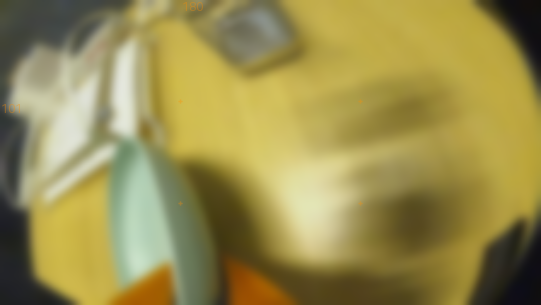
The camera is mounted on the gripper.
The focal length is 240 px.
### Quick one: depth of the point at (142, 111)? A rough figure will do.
About 240 mm.

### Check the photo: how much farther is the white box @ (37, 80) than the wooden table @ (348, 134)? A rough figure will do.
About 164 mm.

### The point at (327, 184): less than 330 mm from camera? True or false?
True.

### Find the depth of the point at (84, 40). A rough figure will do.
About 520 mm.

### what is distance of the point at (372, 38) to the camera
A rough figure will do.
About 173 mm.

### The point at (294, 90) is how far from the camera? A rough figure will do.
About 187 mm.

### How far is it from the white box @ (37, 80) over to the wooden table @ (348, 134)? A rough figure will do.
About 626 mm.

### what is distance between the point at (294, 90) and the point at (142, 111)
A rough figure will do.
About 173 mm.

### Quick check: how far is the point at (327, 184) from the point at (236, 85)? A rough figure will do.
About 134 mm.

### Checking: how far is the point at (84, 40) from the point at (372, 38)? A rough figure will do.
About 826 mm.

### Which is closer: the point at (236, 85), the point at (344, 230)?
The point at (344, 230).

